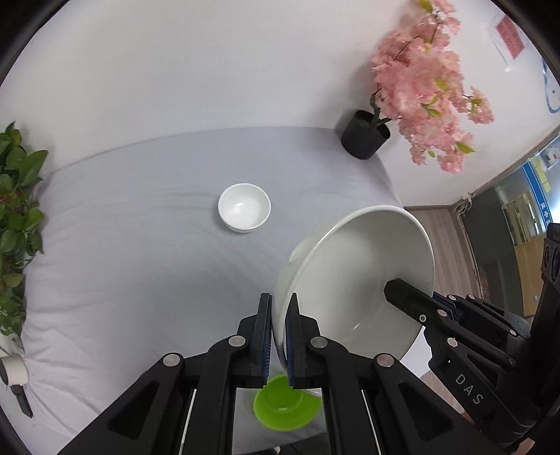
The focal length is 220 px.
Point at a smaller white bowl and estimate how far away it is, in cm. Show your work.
Position in the image: (244, 207)
Opposite edges: (221, 219), (267, 194)
Apparent span = sqrt((267 - 221)**2 + (219 - 194)**2) = 52 px
Actual span ~ 10.4 cm
Depth = focal length * actual span / apparent span = 220 * 10.4 / 52 = 44.0 cm
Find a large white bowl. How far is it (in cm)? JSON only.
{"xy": [364, 270], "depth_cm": 14.3}
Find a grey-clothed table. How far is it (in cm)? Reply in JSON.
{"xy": [140, 245], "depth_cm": 33.9}
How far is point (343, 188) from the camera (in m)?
0.499
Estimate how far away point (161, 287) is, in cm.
32.8
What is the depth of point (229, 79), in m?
0.335
